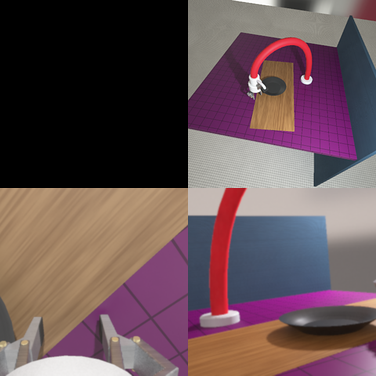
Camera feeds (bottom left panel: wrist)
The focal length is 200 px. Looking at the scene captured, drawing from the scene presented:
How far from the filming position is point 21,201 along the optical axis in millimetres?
147

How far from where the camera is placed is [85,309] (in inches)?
7.12

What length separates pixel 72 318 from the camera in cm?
18.3

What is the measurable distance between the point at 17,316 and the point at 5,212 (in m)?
0.093

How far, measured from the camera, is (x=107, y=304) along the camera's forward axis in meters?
0.181

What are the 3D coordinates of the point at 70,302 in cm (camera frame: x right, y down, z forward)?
(-2.1, 1.8, 17.8)

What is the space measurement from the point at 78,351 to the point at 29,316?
0.062 metres

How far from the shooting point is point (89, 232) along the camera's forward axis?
158 millimetres

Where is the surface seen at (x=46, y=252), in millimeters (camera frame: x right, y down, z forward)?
(-40, -25, 161)

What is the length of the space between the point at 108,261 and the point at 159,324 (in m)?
0.079

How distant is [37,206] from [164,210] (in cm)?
9.8

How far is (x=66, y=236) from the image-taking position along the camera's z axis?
0.519ft

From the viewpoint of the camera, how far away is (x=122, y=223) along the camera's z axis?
0.517 feet

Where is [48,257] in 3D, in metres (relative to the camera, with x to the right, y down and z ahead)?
(-0.038, -0.021, 0.163)

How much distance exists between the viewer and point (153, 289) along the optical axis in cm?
17.9

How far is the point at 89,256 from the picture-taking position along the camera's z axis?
0.165 meters
